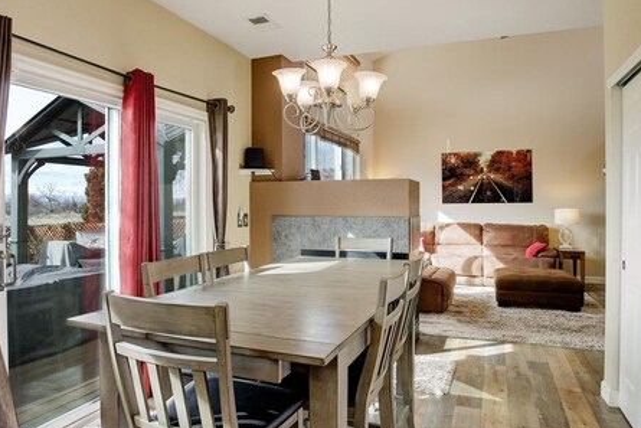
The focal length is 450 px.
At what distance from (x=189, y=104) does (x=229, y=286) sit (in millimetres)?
1895

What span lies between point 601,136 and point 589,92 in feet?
2.31

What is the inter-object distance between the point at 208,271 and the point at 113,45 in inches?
63.1

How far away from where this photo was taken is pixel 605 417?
272cm

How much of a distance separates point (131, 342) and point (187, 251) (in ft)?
7.42

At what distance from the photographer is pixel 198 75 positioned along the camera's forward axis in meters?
3.66

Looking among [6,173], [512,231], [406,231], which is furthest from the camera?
[512,231]

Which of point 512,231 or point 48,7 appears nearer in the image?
point 48,7

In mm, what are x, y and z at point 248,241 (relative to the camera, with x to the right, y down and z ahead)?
(-725, 273, 4461)

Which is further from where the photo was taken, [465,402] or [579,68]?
[579,68]

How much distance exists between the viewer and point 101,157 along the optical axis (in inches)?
114

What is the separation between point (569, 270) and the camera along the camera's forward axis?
23.2 feet

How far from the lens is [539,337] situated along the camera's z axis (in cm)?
429

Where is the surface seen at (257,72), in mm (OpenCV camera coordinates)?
(-640, -1416, 4466)

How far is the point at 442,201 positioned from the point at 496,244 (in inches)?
47.1

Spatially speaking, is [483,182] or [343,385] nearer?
[343,385]

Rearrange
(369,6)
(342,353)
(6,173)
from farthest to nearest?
(369,6), (6,173), (342,353)

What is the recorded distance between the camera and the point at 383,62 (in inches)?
322

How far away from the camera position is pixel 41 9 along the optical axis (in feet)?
7.68

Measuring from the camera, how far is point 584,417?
107 inches

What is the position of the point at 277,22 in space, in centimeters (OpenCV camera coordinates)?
(-35, -152, 353)

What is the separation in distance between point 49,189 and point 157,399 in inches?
68.7

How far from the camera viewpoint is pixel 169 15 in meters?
3.31
